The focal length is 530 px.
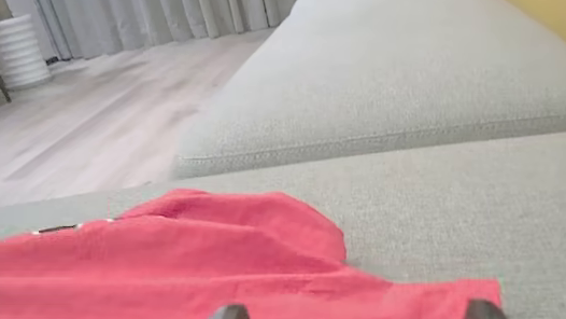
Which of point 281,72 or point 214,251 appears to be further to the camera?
point 281,72

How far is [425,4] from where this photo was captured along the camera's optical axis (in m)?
1.078

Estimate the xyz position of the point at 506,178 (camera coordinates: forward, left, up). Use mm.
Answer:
(328, -141, -10)

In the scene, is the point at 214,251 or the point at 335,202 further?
the point at 335,202

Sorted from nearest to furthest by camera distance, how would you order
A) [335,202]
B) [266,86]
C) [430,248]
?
[430,248] < [335,202] < [266,86]

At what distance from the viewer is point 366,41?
0.847 m

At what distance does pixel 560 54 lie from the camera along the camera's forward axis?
0.675 m

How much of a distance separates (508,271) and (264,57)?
0.752 metres

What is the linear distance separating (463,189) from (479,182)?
0.56 inches

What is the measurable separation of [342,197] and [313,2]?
114.4 cm

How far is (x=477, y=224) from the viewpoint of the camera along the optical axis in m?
0.278

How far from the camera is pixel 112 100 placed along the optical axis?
2.611 meters

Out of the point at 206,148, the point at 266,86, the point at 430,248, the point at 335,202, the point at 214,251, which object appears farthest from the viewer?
the point at 266,86

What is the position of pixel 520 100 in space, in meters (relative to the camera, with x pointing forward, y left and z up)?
(0.563, -0.252, 0.064)

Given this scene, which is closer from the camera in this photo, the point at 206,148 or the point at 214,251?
the point at 214,251

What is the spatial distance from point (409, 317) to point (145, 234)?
112 millimetres

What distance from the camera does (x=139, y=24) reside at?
3904mm

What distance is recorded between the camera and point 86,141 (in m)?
2.069

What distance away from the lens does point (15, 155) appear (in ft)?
6.866

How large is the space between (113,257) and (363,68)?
540 mm

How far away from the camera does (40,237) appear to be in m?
0.225

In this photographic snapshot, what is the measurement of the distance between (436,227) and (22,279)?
19.6 centimetres

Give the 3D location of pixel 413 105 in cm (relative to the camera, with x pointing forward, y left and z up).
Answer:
(59.7, -14.4, 6.0)
